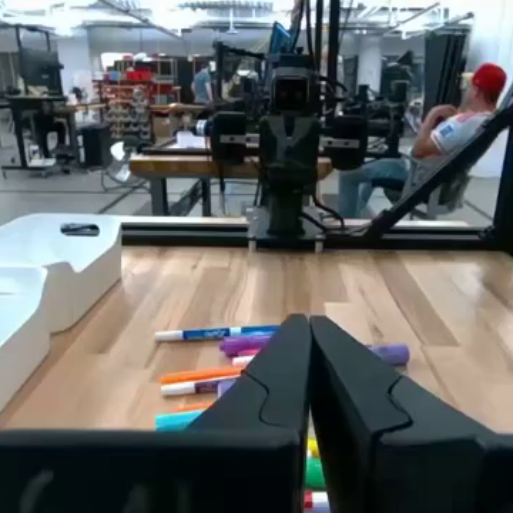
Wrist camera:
<question>If the white cap at pixel 175,389 were shoved to the right across the picture, would it head toward the edge or the middle?</question>
<answer>the middle</answer>
<question>Because of the white cap at pixel 175,389, which side of the frame is the safe lane, left or right?</question>
<answer>right</answer>
